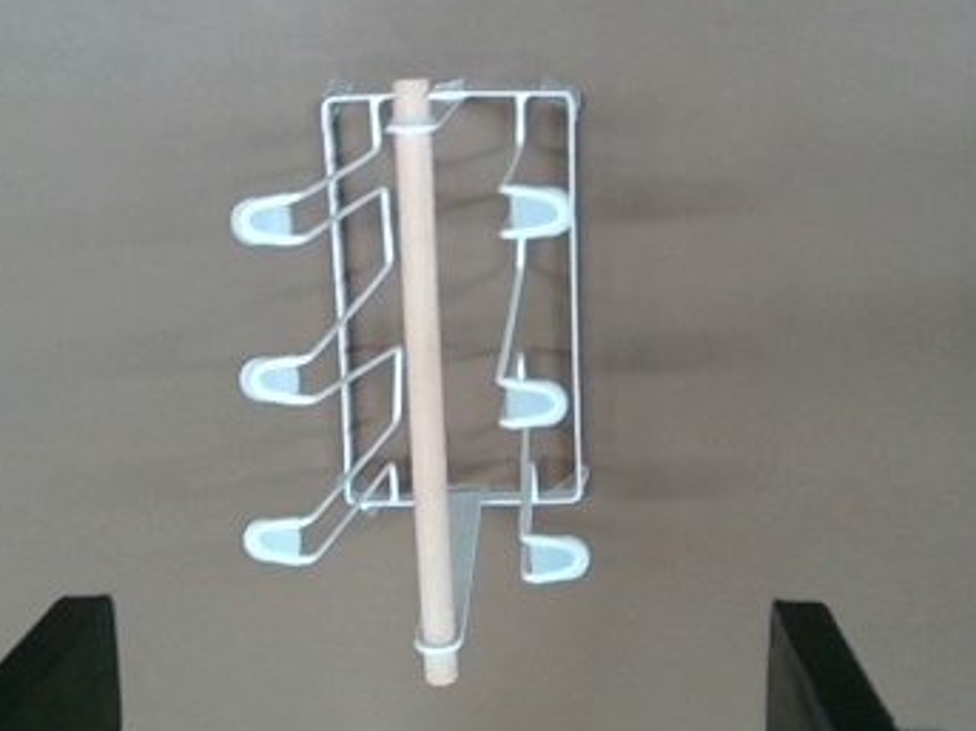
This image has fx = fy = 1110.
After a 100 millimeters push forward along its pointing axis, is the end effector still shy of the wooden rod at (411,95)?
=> Yes.
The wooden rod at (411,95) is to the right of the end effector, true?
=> No.
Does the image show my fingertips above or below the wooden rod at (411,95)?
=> Below.
